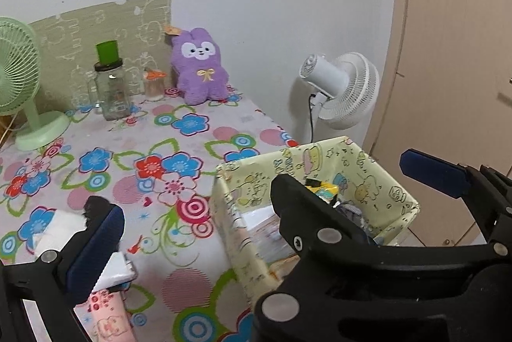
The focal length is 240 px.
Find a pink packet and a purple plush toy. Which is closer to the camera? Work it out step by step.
Pink packet: pixel (105, 323), depth ≈ 17.3 cm
Purple plush toy: pixel (196, 56), depth ≈ 58.5 cm
Compare the depths: 17.3 < 58.5
Closer: pink packet
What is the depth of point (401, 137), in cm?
97.7
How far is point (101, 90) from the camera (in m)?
0.499
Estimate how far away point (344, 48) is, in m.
0.885
